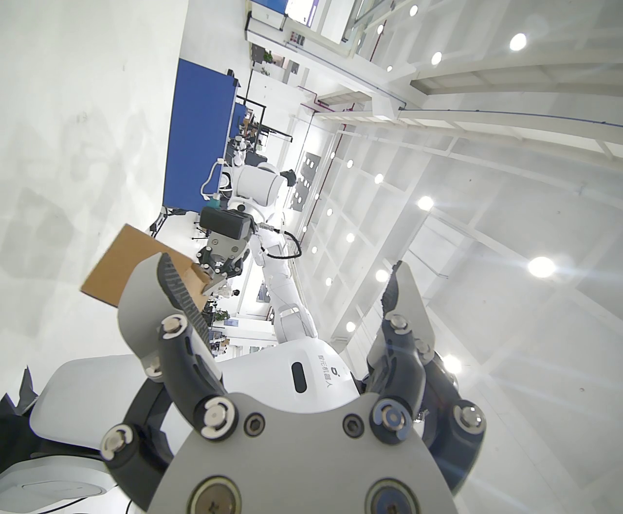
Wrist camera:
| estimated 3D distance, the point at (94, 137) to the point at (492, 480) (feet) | 17.2 |
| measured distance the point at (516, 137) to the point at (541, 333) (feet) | 10.0 |
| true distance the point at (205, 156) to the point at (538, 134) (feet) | 14.5 |
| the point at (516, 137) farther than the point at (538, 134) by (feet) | 1.9 |
